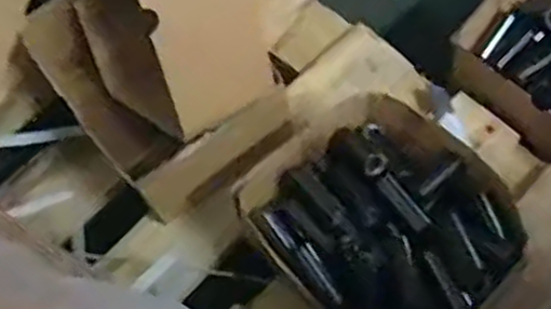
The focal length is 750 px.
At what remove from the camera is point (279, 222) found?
0.588m

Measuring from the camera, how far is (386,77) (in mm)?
723

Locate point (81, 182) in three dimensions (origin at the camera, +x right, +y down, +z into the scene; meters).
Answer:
(-0.177, 0.026, 0.713)

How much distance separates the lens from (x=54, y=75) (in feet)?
2.133

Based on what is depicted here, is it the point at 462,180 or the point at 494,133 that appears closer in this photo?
the point at 462,180

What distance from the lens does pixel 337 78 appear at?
0.712m

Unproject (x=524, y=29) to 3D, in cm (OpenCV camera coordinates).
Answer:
(24.5, -12.3, 72.7)

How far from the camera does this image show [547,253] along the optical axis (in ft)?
2.041

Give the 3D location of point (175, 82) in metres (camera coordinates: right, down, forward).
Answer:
(-0.084, -0.061, 0.657)

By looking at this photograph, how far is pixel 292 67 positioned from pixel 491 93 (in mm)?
198

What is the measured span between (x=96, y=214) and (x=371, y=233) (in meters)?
0.240

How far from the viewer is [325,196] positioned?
23.47 inches

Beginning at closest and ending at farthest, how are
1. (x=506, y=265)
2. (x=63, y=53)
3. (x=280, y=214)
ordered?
(x=506, y=265)
(x=280, y=214)
(x=63, y=53)

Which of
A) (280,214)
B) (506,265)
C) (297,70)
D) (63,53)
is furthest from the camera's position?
(297,70)

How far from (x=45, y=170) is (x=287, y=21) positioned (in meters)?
0.271

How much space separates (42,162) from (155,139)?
0.140m

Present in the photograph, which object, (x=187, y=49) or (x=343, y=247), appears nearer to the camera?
(x=343, y=247)

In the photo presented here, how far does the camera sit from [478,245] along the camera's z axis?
0.546m

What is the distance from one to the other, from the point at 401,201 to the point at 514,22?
267 mm

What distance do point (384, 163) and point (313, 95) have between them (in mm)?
137

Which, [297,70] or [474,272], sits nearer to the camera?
[474,272]

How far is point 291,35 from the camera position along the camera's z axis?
29.66 inches

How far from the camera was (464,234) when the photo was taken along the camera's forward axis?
552mm
